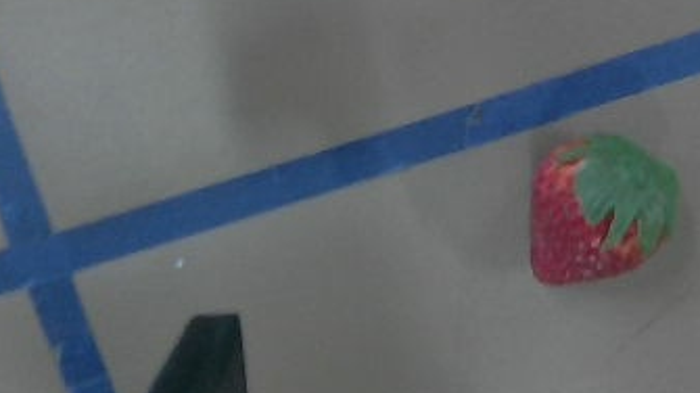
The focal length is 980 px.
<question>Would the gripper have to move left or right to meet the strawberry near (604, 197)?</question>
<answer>right</answer>
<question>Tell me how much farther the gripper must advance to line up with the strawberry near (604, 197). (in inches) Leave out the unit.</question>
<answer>1.7</answer>
